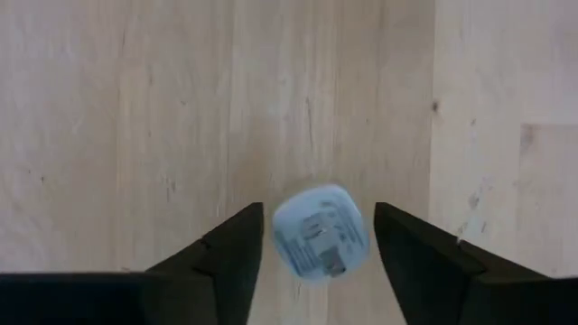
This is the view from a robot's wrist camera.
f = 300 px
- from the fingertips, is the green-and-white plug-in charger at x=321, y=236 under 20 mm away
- yes
